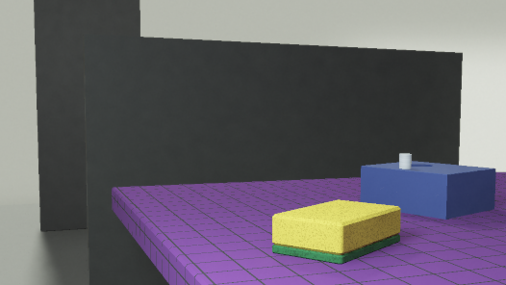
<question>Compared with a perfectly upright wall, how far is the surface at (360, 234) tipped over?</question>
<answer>0°</answer>
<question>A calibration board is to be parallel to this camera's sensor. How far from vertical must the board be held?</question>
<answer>4°</answer>
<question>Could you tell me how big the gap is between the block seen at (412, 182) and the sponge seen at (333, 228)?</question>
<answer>11.5 cm</answer>
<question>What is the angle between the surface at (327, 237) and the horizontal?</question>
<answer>90°</answer>
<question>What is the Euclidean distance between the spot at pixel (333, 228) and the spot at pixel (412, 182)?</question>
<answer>21.9 cm</answer>
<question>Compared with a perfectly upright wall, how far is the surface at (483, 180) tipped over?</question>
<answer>0°</answer>
